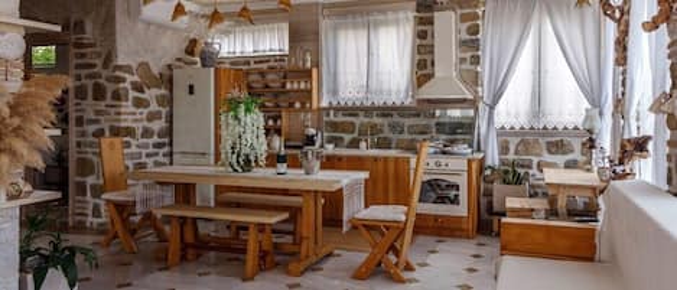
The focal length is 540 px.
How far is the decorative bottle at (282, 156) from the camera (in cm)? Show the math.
Edges: (281, 138), (280, 174)
Actual span ≈ 30.3 cm
Apparent span = √((281 - 280)² + (174 - 138)²) = 36 px
Depth = focal length · actual span / apparent span = 540 · 30.3 / 36 = 454.5 cm
